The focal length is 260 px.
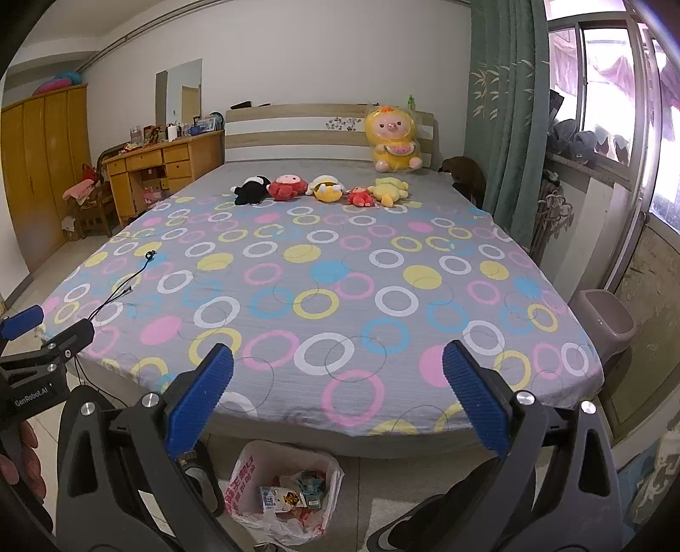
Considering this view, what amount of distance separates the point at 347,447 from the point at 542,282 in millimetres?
759

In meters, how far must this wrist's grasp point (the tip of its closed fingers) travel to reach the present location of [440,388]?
0.37

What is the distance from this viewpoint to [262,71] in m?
1.68

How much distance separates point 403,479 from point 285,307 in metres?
0.63

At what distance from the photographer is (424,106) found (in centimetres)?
176.9

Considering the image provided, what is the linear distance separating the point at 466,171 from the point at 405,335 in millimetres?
1590

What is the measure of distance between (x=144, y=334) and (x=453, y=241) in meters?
0.99

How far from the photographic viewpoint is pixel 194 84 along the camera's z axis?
1.69 metres

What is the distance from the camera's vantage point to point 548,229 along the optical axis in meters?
1.14

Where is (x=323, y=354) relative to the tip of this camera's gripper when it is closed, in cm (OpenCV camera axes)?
(-3.1, 11.5, 33.7)

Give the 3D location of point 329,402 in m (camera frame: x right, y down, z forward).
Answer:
(-0.018, 0.210, 0.386)

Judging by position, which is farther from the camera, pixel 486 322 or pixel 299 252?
pixel 299 252

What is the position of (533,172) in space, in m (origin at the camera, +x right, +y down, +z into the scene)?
(0.975, -0.507, 0.977)

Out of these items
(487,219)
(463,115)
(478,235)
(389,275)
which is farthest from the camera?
(463,115)

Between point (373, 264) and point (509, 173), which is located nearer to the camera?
point (373, 264)

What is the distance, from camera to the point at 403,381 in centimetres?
42.1

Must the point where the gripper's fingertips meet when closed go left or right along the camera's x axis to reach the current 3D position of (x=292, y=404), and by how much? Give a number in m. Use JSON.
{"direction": "left", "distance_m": 0.079}

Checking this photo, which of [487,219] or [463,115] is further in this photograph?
[463,115]

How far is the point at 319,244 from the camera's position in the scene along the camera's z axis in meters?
0.83

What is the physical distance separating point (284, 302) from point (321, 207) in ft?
2.09

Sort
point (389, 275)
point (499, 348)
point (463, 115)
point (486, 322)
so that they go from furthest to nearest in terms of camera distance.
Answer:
1. point (463, 115)
2. point (389, 275)
3. point (486, 322)
4. point (499, 348)

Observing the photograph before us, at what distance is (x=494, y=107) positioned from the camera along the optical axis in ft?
4.21

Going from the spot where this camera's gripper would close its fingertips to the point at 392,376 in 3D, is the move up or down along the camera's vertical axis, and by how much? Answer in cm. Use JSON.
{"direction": "down", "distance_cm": 14.7}

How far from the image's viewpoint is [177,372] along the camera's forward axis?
0.40 meters

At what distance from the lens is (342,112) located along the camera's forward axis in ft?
5.94

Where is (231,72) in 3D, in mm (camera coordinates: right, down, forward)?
(-966, -1784, 1664)

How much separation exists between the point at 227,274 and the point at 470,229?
93.0 cm
